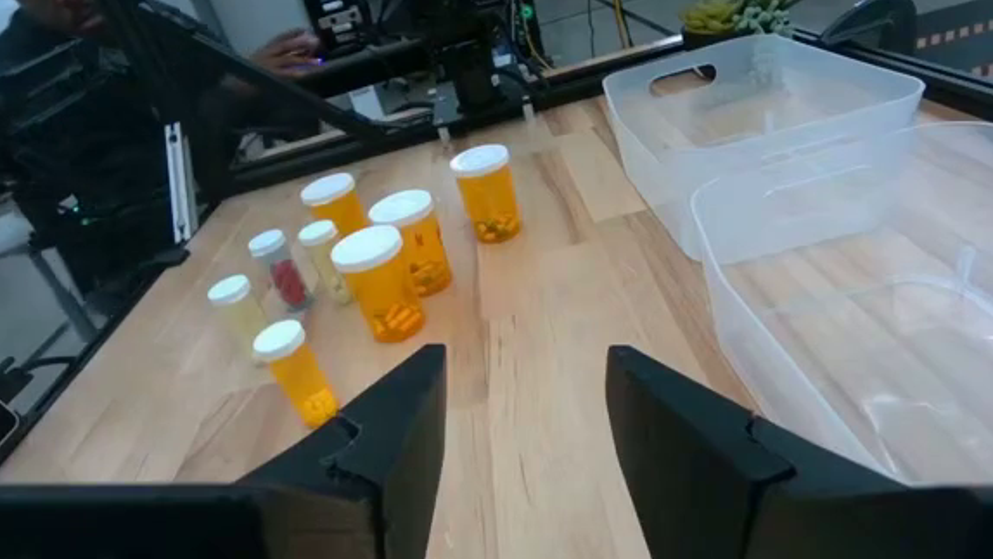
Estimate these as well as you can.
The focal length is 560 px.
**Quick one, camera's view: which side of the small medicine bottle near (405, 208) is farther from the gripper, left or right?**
left

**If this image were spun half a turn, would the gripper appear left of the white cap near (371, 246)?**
yes

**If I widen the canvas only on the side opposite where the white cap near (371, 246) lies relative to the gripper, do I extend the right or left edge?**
right

